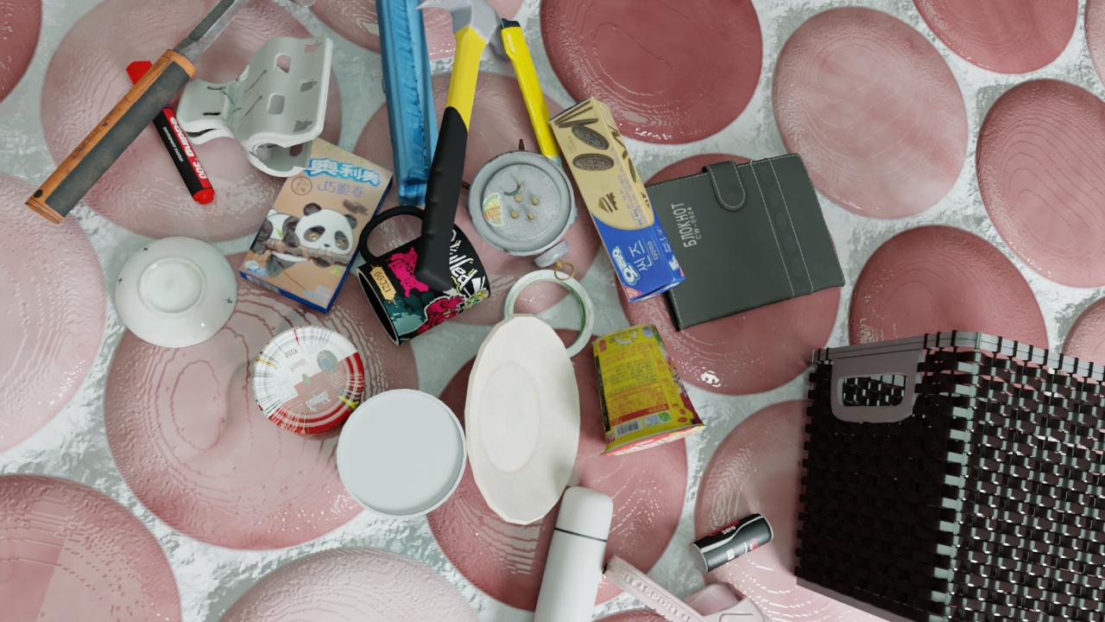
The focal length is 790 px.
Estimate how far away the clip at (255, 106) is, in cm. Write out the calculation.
Edge pixels: (176, 109), (326, 108)
Physical span ≈ 14.1 cm
Span in pixels = √((326 - 176)² + (109 - 108)²) = 150 px
Depth = focal length · physical span / span in pixels = 790 · 14.1 / 150 = 74.3 cm
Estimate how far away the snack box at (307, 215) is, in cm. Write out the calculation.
Edge pixels: (351, 152), (282, 295)
Physical span ≈ 15.1 cm
Span in pixels = √((351 - 282)² + (295 - 152)²) = 159 px
Depth = focal length · physical span / span in pixels = 790 · 15.1 / 159 = 75.0 cm
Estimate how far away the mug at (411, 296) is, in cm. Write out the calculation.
Edge pixels: (387, 209), (446, 320)
Physical span ≈ 11.8 cm
Span in pixels = √((446 - 387)² + (320 - 209)²) = 126 px
Depth = focal length · physical span / span in pixels = 790 · 11.8 / 126 = 74.0 cm
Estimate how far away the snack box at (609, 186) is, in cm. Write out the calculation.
Edge pixels: (574, 105), (660, 294)
Physical span ≈ 21.2 cm
Span in pixels = √((660 - 574)² + (294 - 105)²) = 208 px
Depth = focal length · physical span / span in pixels = 790 · 21.2 / 208 = 80.5 cm
